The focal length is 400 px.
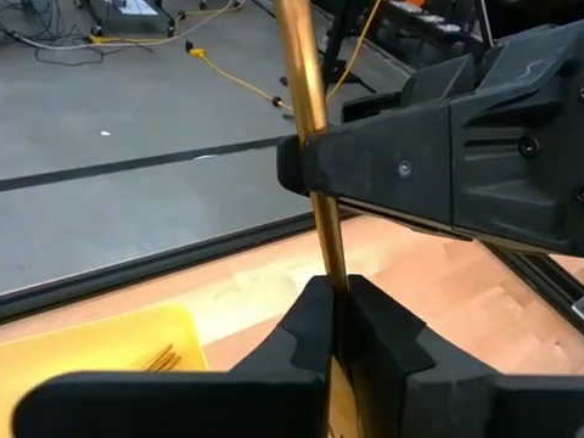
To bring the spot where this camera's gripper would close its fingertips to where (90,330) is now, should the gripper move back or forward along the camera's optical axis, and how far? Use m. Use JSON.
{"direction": "forward", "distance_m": 0.224}

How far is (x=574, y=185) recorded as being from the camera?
9.7 cm

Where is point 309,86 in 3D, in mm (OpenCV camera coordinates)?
(4, -28, 85)

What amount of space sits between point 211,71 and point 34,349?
110.33 inches

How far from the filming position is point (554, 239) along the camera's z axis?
3.97 inches

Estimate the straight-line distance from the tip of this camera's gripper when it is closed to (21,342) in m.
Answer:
0.306

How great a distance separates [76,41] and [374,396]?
10.292ft

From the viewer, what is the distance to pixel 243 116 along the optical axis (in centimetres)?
249.5

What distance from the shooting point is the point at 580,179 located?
0.315ft

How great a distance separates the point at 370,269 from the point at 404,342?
0.485 metres

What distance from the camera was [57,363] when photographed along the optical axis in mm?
340

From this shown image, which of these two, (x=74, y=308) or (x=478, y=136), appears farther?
(x=74, y=308)

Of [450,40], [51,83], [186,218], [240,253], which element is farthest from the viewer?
[51,83]

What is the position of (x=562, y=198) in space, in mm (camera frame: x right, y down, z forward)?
(70, -5, 100)

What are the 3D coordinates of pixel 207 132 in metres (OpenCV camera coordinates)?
(-0.479, -0.494, 2.254)

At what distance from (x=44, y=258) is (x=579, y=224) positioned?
63.62 inches

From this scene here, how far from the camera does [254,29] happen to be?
374.8cm

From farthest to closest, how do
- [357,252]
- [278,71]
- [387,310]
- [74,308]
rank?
[278,71] → [357,252] → [74,308] → [387,310]

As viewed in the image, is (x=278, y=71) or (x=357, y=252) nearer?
(x=357, y=252)

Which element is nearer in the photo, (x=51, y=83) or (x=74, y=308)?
(x=74, y=308)

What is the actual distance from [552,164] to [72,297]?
0.426 meters

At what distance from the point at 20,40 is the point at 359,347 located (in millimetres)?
3021

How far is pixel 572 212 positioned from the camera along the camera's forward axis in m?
0.099

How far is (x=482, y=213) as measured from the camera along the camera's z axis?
0.098 metres

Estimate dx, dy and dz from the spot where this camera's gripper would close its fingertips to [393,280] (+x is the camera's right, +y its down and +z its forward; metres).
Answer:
(0.127, 0.064, 0.426)

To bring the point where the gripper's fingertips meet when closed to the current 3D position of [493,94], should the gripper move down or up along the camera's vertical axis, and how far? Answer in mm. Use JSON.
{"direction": "up", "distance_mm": 51}

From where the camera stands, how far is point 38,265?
137.2 centimetres
